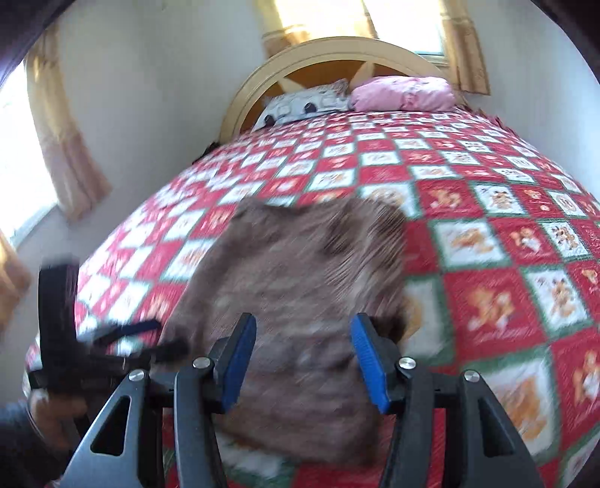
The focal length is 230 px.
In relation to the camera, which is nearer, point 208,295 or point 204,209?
point 208,295

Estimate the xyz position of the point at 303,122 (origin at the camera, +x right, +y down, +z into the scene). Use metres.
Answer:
(0.008, -0.694, 1.041)

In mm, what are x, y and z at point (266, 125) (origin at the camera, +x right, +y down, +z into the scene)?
(-221, -823, 1259)

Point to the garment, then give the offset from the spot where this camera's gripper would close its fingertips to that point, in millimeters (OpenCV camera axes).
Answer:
(300, 262), offset (-3, -32, 90)

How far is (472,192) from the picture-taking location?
0.899 feet

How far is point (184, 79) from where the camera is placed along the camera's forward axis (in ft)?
4.437

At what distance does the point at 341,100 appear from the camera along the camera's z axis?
3.540 feet

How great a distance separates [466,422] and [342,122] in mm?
1016

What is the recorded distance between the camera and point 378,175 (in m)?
0.372

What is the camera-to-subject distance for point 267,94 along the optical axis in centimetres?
135.5

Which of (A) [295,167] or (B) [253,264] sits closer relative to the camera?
(B) [253,264]

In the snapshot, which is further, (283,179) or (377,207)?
(283,179)

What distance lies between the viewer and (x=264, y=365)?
15.6cm

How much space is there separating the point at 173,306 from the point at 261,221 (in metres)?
0.156

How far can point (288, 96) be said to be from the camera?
1.196 metres

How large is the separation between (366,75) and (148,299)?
5.363 feet

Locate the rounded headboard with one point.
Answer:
(337, 52)

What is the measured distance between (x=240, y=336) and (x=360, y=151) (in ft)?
1.705

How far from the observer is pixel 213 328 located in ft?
0.638
